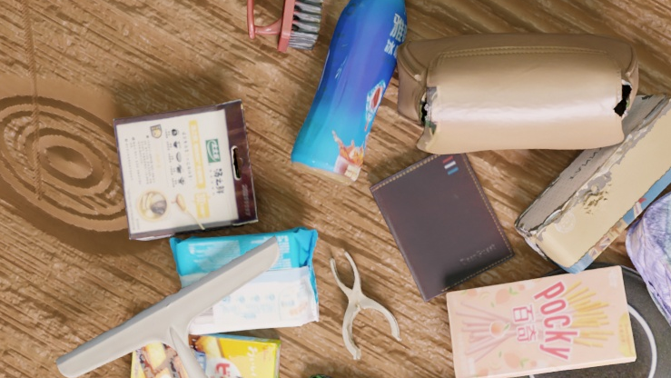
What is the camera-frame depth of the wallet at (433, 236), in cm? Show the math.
Edges: (411, 164), (469, 279)
Physical size across the view ≈ 12.1 cm
Apparent size = √((469 - 411)² + (279 - 164)²) = 129 px
Focal length ≈ 830 px
Distance = focal length × physical size / apparent size = 830 × 12.1 / 129 = 77.9 cm
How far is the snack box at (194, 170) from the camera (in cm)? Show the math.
Edges: (122, 182), (250, 161)
Physical size across the view ≈ 12.1 cm
Apparent size = √((250 - 122)² + (182 - 161)²) = 130 px
Distance = focal length × physical size / apparent size = 830 × 12.1 / 130 = 77.3 cm
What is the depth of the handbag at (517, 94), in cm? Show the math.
Edges: (398, 95), (638, 88)
Physical size across the view ≈ 20.5 cm
Apparent size = √((638 - 398)² + (95 - 88)²) = 240 px
Distance = focal length × physical size / apparent size = 830 × 20.5 / 240 = 70.9 cm
